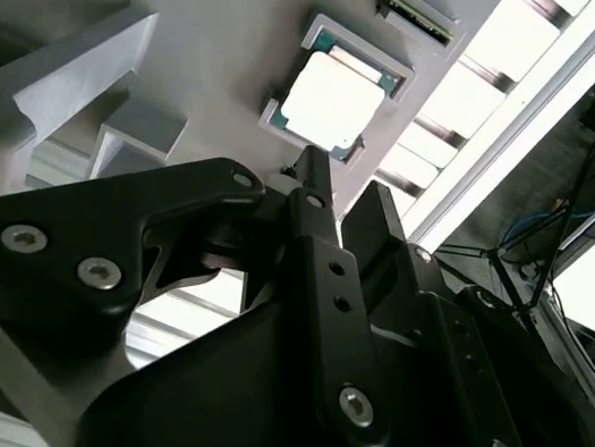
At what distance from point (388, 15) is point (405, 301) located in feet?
0.465

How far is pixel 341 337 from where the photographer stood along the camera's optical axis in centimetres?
7.5

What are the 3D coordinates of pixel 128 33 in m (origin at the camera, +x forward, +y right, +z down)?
(0.197, -0.074, -0.084)

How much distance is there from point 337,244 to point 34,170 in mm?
246

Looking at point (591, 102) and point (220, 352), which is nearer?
point (220, 352)

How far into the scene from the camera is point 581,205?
120.2 centimetres

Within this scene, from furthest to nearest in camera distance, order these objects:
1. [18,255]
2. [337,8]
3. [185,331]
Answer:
[185,331], [337,8], [18,255]

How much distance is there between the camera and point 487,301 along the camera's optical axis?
116mm

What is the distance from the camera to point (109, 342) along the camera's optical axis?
2.76 inches

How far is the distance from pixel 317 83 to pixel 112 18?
9.6cm

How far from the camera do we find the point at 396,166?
272 mm

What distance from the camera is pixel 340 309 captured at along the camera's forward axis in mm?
85

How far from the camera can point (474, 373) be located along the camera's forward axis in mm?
80

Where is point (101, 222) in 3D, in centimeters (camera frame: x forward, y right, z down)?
(7.9, -3.4, 0.0)

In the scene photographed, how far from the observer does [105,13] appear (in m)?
0.221

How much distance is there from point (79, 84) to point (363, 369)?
0.154m

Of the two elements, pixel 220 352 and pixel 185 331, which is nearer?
pixel 220 352

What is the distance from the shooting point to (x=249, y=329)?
7.7cm

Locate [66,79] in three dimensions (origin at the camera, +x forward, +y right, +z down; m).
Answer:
(0.153, -0.078, -0.049)

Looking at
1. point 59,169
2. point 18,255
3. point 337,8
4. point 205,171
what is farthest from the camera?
point 59,169

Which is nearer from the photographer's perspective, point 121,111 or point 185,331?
point 121,111

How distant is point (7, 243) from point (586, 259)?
140.5 centimetres

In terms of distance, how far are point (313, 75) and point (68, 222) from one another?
16.8cm
